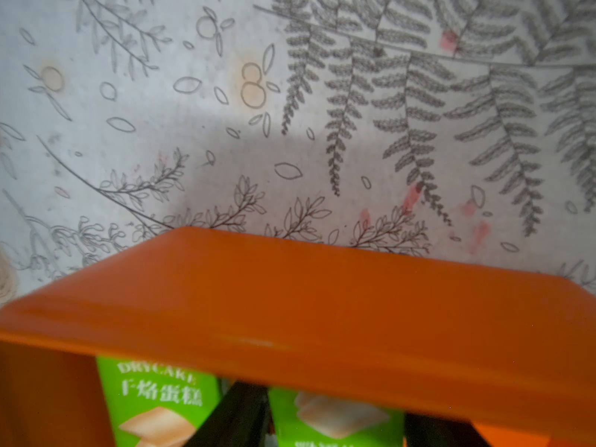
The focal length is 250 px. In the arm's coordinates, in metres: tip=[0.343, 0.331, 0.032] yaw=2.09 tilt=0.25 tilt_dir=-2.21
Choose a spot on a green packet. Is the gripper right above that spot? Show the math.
Green packet: at (316, 430)
Spot straight below the gripper: (337, 366)
Gap right in the picture ≈ -0.003 m
Gap up in the picture ≈ 0.001 m
Picture right, in the arm's axes = (cos(yaw), sin(yaw)) = (cos(2.09), sin(2.09)) = (-0.496, 0.868)
Picture up, in the arm's axes = (-sin(yaw), cos(yaw)) = (-0.868, -0.496)
Move = gap right × picture right + gap up × picture up = -0.003 × (-0.496, 0.868) + 0.001 × (-0.868, -0.496) = (0.001, -0.003) m
Goal = tip + move = (0.343, 0.331) + (0.001, -0.003) = (0.344, 0.328) m
Length of the move = √(0.001² + (-0.003)²) = 0.003 m
Lined up (within 0.02 m)? 0.003 < 0.02, so yes
